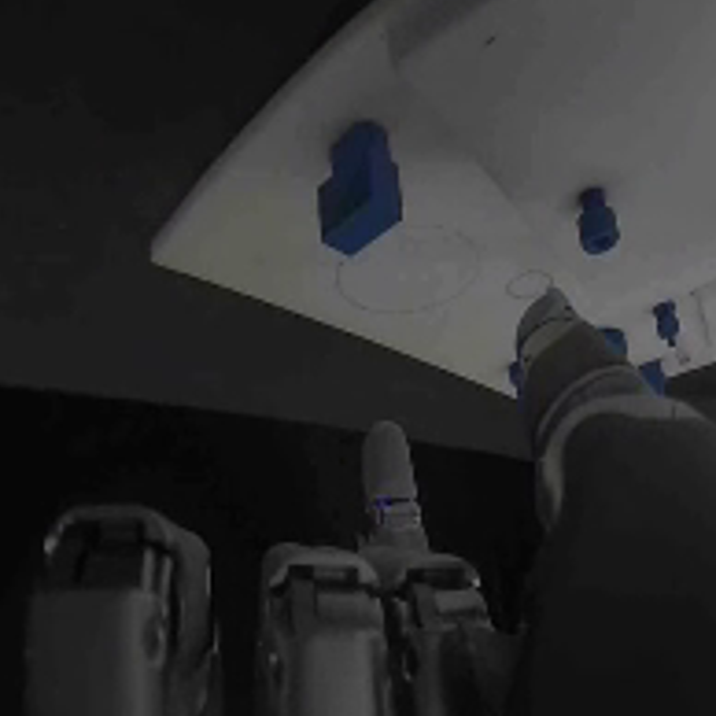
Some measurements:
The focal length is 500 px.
Prompt: Report the depth value at point 138,145. In centimeters, please.
Response: approximately 14.8 cm

Prompt: Is point 179,378 in excess of 37 cm from the lens? Answer yes or no.
Response: no

Prompt: Tell me how far into the scene point 289,182 sits, measured from the camera. In centimeters, please.
Response: approximately 16.3 cm

Prompt: Distance, point 179,378 to point 293,322 (centimeters)?
Response: approximately 8.2 cm

Prompt: What's the straight distance from point 359,359 over to point 138,145 (centimeters)?
Response: approximately 18.1 cm

